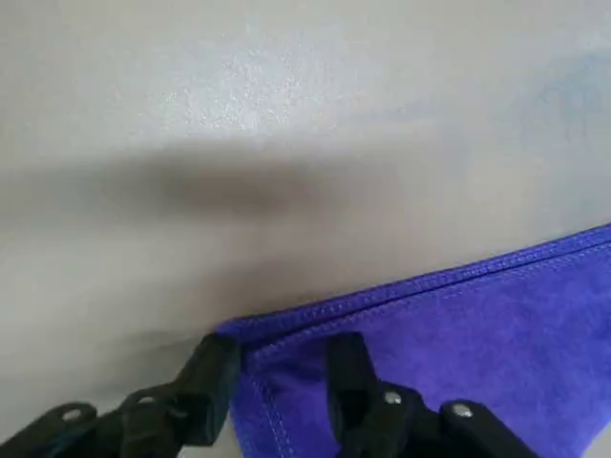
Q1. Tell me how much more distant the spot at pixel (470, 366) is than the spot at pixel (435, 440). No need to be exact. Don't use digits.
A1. eighty-nine millimetres

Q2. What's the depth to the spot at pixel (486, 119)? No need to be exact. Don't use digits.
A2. one hundred sixty-one millimetres

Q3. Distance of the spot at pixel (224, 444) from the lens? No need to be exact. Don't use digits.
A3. one hundred seventy-five millimetres

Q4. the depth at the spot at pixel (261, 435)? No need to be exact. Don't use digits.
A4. one hundred sixty-nine millimetres

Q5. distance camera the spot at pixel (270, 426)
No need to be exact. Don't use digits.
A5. one hundred sixty-nine millimetres

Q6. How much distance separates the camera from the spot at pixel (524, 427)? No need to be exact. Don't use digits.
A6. one hundred ninety-five millimetres

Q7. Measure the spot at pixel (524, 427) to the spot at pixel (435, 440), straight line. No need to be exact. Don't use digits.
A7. one hundred forty-two millimetres

